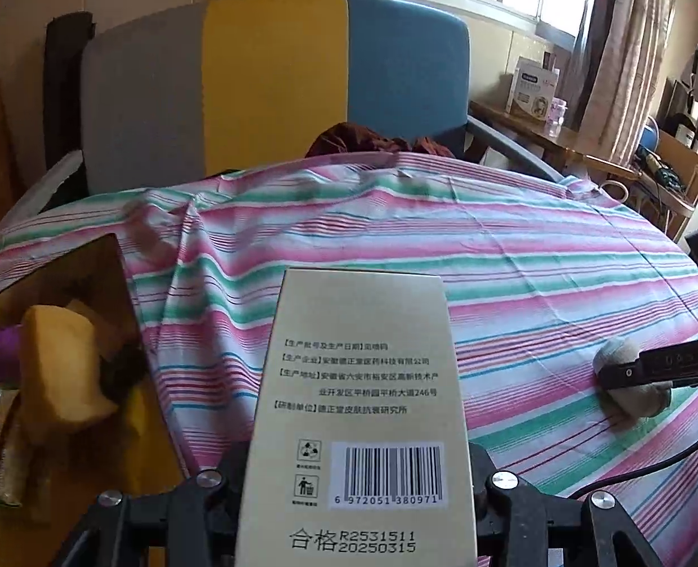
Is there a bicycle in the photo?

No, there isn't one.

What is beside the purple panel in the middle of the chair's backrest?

The middle panel is yellow, not purple; grey and blue panels are beside it.

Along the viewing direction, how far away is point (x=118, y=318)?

0.236 meters

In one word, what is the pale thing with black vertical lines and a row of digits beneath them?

Barcode

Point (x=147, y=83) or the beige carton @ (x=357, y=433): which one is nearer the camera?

the beige carton @ (x=357, y=433)

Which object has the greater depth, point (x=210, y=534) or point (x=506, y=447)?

point (x=506, y=447)

